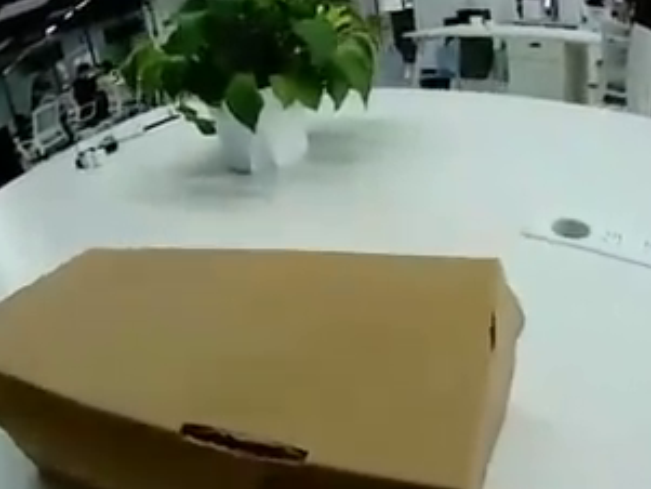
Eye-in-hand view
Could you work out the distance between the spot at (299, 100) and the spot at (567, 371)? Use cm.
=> ~48.9 cm
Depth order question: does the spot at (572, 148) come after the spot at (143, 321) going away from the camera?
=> yes
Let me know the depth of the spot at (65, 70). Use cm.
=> ~533.9 cm
